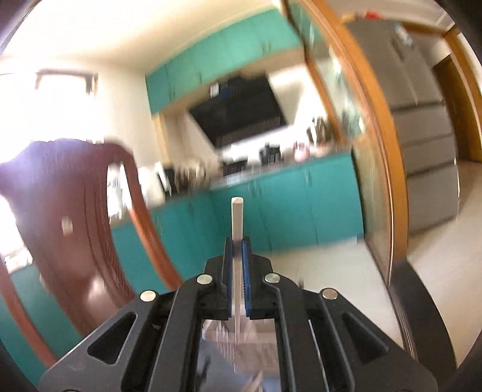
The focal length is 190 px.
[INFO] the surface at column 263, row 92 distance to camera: 1.5 m.
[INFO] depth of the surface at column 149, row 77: 1.8 m.
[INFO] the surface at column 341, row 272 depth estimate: 1.1 m.
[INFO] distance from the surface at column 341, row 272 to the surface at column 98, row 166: 1.4 m.
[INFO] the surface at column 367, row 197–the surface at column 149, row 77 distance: 2.7 m.
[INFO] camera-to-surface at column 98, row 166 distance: 0.3 m.
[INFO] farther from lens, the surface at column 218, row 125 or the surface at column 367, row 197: The surface at column 218, row 125.
